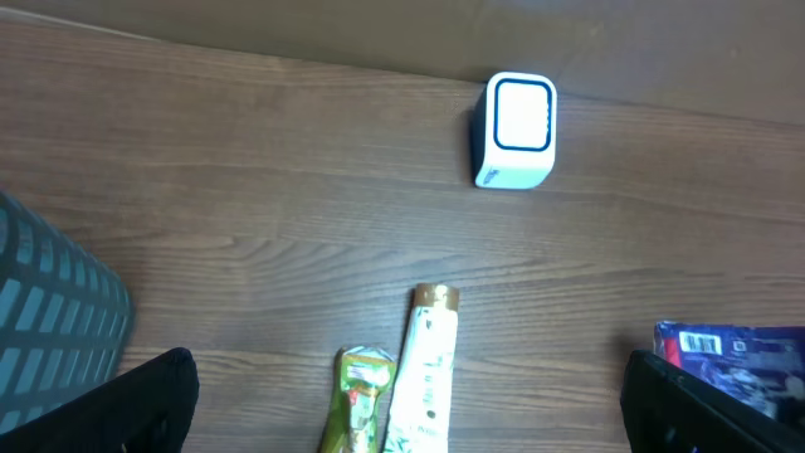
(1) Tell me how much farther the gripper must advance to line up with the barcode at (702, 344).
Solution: 0.247m from the fingertips.
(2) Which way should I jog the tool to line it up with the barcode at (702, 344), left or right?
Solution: Right, as far as I can tell.
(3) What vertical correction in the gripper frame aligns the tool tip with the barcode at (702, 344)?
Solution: It's 0.215m down.
